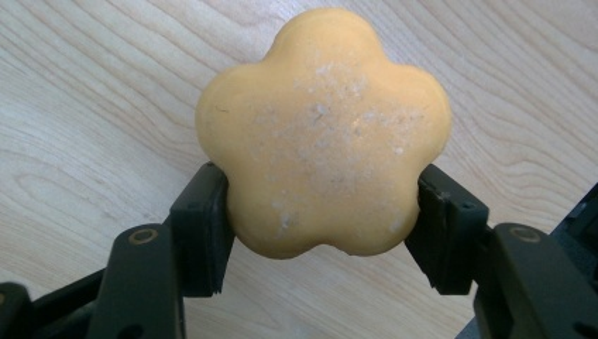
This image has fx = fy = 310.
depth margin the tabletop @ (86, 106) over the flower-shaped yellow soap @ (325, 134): 7.1 cm
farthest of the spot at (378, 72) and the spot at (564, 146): the spot at (564, 146)
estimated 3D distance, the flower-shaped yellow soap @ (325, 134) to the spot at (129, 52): 11.4 cm
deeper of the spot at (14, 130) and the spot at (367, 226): the spot at (14, 130)
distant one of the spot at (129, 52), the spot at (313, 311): the spot at (313, 311)
